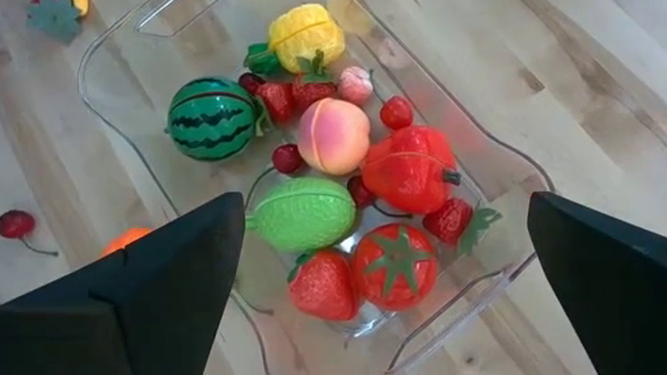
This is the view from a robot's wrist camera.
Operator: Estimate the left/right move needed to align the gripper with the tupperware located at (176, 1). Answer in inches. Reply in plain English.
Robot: To be in line with the tupperware located at (176, 1), the fingertips should slide 7 in left.
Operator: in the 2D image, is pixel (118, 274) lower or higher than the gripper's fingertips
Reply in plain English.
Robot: In the 2D image, pixel (118, 274) appears lower than the gripper's fingertips.
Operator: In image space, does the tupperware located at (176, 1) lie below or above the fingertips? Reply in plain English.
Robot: In the photo, the tupperware located at (176, 1) is above the fingertips.
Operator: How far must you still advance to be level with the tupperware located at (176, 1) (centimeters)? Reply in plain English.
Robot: Along where the gripper points, the separation between its tips and the tupperware located at (176, 1) is 31 cm.
